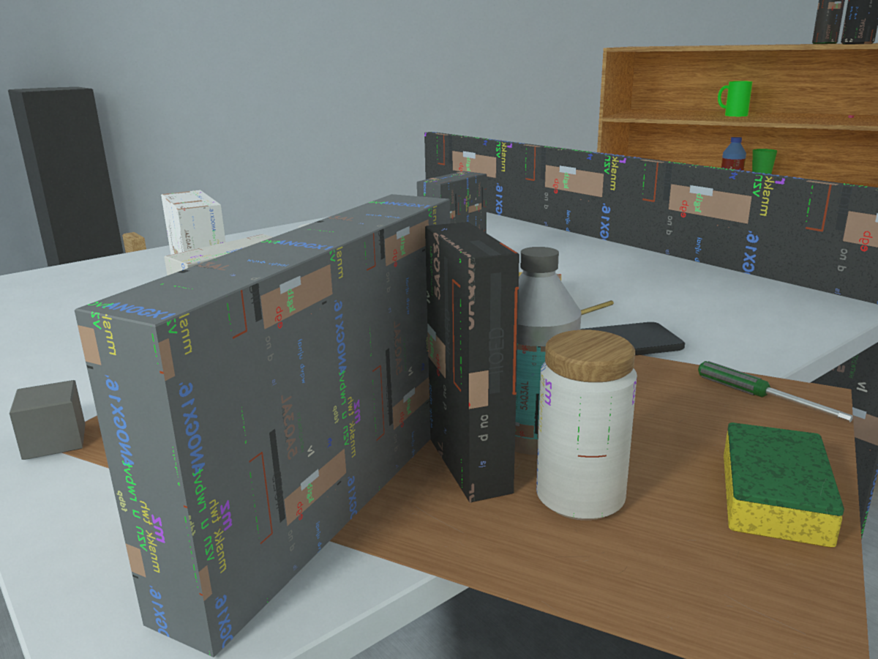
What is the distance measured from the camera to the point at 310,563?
1.574 feet

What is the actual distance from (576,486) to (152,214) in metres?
3.096

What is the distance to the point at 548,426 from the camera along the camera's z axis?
0.499 metres

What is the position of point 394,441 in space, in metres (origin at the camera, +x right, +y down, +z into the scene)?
(-0.035, 0.088, 0.562)

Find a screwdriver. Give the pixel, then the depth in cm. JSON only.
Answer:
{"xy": [759, 387], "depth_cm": 67.7}

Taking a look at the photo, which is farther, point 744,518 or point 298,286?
point 744,518

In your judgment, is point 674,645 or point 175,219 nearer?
point 674,645

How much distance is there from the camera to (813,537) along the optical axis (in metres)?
0.481

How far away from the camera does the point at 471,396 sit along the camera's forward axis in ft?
1.651

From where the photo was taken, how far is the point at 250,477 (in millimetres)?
409

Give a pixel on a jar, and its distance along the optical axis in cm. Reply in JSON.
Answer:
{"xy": [585, 423], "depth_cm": 47.9}

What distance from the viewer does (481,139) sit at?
1419mm

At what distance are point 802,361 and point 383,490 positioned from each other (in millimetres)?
484

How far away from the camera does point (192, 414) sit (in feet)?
1.182

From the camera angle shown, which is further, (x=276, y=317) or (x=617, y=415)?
(x=617, y=415)

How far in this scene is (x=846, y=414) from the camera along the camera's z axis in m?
0.628

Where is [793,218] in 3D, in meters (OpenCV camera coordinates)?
(0.480, -0.150, 0.975)

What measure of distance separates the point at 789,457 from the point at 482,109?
10.269 ft

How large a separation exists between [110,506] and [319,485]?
0.185 meters
